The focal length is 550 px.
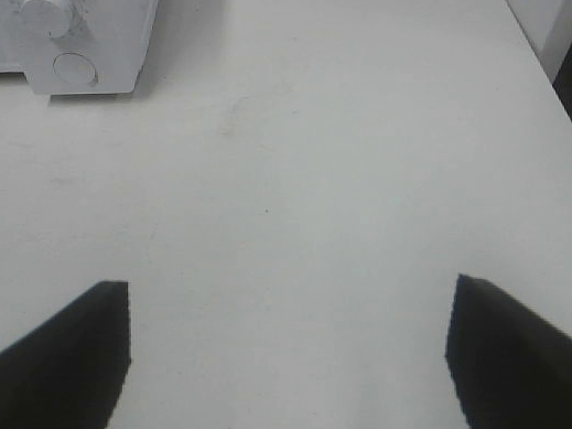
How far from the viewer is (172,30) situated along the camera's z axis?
0.601 meters

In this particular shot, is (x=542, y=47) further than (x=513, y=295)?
Yes

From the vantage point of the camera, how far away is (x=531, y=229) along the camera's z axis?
1.407 feet

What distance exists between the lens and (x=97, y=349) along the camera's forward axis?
0.334 feet

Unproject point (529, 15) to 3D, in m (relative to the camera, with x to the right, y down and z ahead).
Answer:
(0.270, -0.220, 0.599)

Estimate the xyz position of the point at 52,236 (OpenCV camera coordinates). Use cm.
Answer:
(-18.1, 1.7, 43.4)

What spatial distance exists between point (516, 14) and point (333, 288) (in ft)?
1.416

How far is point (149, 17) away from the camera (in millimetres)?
563

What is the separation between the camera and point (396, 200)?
44.9 centimetres

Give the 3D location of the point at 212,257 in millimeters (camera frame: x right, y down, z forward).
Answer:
(-56, 32, 418)

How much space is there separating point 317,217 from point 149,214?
135 millimetres

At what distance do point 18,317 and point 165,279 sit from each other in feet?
0.334

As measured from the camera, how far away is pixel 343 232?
1.411 ft

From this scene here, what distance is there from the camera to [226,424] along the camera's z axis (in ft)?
1.133

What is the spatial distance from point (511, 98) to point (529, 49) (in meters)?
0.090

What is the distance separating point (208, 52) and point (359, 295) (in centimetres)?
32.1

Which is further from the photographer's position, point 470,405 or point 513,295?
point 513,295

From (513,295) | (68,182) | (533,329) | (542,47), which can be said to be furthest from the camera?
(542,47)

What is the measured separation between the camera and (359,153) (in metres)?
0.482

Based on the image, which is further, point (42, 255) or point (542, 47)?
point (542, 47)

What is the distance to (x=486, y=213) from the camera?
43.9cm

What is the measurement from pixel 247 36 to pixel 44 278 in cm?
33.0

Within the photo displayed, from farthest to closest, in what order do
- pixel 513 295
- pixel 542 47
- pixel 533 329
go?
pixel 542 47 > pixel 513 295 > pixel 533 329
